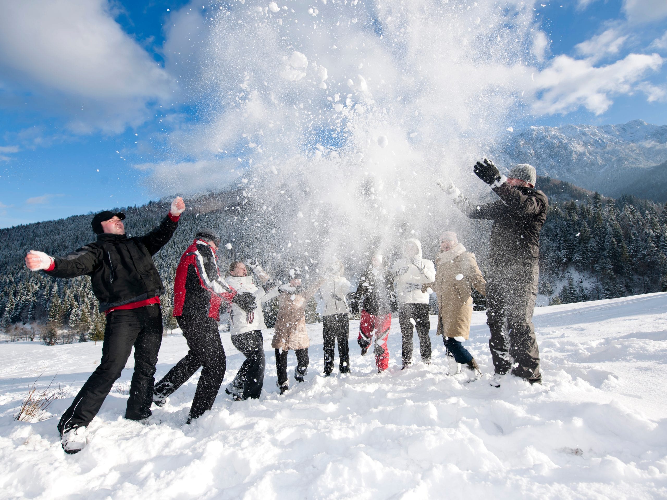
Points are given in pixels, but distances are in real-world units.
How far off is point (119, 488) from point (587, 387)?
338 cm

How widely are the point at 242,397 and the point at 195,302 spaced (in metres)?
1.33

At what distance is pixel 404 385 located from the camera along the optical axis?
11.6 feet

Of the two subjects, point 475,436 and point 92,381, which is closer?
point 475,436

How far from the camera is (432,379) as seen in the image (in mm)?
3525

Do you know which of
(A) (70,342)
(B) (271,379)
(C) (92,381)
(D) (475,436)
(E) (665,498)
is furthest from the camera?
(A) (70,342)

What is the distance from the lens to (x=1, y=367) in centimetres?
947

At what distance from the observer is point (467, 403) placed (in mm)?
2594

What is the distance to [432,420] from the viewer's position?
240cm

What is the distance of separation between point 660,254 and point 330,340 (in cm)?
8707

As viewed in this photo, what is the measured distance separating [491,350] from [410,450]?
168cm

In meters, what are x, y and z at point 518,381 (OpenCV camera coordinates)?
(1.64, 1.17, 2.85)

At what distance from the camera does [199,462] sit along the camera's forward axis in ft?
6.41

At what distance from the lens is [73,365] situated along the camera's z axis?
8.57 m

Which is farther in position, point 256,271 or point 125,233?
point 256,271

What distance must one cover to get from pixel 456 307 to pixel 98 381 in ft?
11.2

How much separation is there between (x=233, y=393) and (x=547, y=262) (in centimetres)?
9019

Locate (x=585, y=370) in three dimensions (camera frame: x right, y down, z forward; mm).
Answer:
(2398, 1148, 3055)

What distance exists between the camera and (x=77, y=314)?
71188 mm

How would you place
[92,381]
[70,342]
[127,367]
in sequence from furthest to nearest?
[70,342] → [127,367] → [92,381]

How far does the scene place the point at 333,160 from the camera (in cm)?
614

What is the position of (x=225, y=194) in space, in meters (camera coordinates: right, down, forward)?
(-10.88, -5.54, 32.31)

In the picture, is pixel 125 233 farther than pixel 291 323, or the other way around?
pixel 291 323
